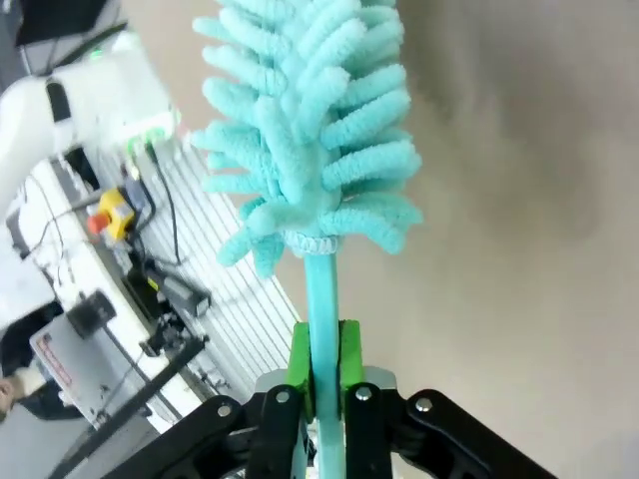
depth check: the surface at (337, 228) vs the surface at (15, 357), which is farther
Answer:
the surface at (15, 357)
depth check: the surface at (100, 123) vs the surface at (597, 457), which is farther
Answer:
the surface at (100, 123)
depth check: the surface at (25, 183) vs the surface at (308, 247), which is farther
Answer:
the surface at (25, 183)
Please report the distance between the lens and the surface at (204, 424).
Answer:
roughly 86 millimeters
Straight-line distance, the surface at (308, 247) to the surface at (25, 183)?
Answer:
roughly 977 millimeters
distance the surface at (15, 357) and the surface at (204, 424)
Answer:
roughly 1797 millimeters
